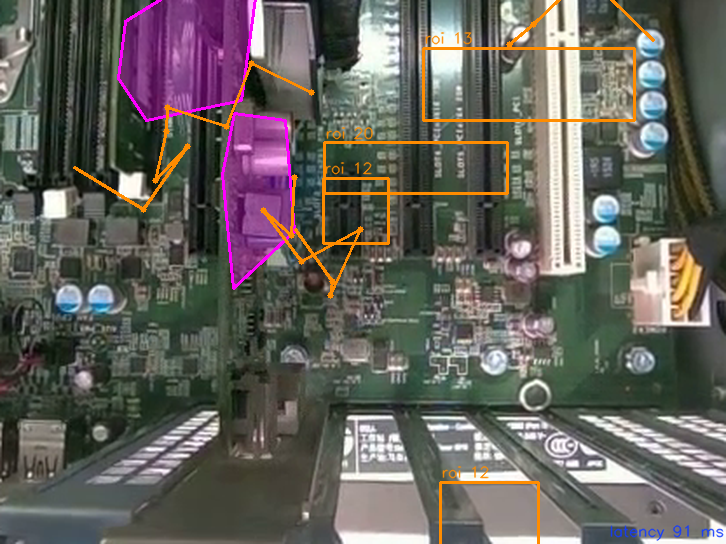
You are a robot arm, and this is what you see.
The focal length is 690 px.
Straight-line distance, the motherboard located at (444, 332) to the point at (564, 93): 8 centimetres.
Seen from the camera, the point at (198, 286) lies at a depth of 20 centimetres.
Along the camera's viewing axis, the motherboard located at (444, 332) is 20 centimetres out.
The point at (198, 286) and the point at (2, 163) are 7 centimetres apart.
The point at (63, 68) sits 20 centimetres from the camera.
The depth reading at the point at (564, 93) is 19 centimetres.
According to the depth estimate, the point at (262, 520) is 10 centimetres from the camera.
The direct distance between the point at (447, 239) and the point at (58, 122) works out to 12 centimetres.
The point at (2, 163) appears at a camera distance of 20 centimetres.
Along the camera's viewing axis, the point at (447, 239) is 20 centimetres out.
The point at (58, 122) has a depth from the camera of 20 centimetres.
